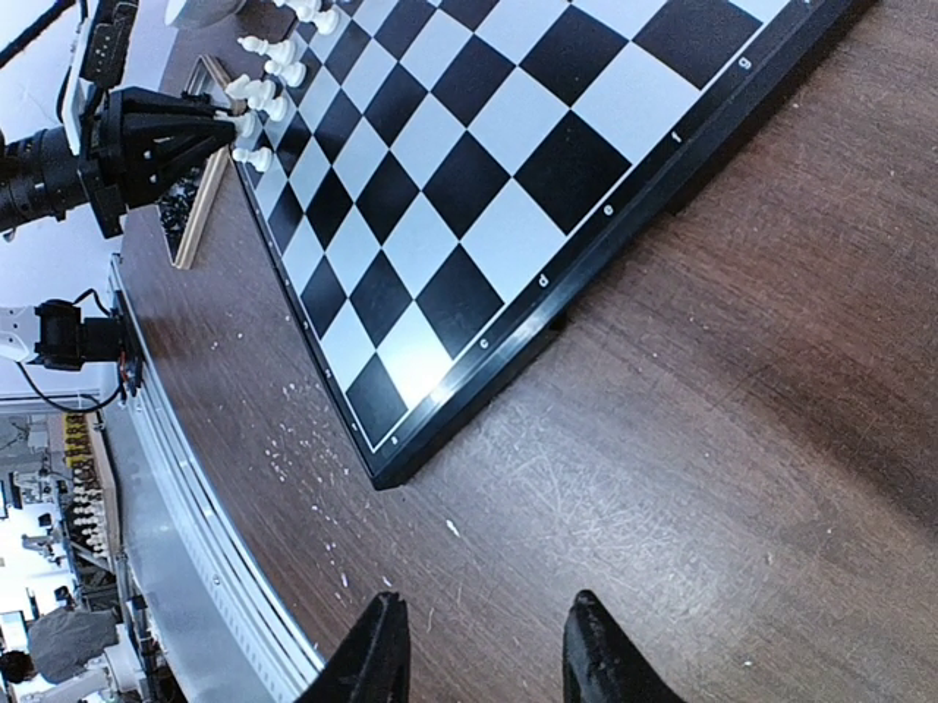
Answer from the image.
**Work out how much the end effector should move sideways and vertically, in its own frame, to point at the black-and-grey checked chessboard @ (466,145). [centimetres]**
left 1 centimetre and up 9 centimetres

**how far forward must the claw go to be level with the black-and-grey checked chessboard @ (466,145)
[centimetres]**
about 13 centimetres

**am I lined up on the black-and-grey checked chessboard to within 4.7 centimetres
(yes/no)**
no

